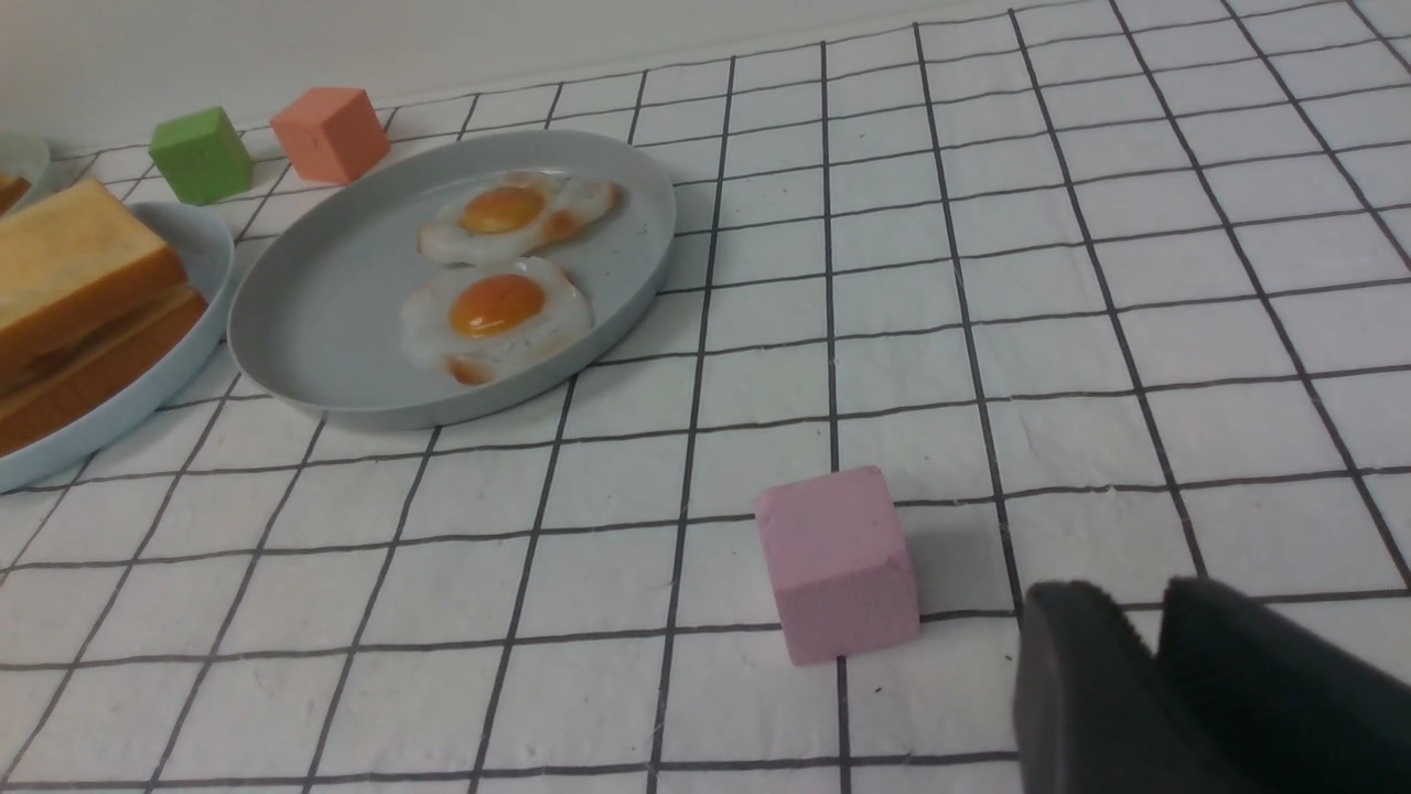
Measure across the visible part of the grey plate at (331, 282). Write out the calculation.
Actual size ≈ 18.5 cm
Edges: (243, 369), (674, 196)
Size in the image = √((674 − 243)² + (369 − 196)²) = 464 px
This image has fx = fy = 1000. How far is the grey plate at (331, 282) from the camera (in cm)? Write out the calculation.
Depth = focal length × actual size / size in the image = 1000 × 18.5 / 464 = 39.9 cm
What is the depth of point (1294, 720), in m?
0.084
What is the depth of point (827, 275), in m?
0.389
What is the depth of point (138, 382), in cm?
39.2
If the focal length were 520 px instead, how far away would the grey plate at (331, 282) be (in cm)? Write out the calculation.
Depth = focal length × actual size / size in the image = 520 × 18.5 / 464 = 20.7 cm
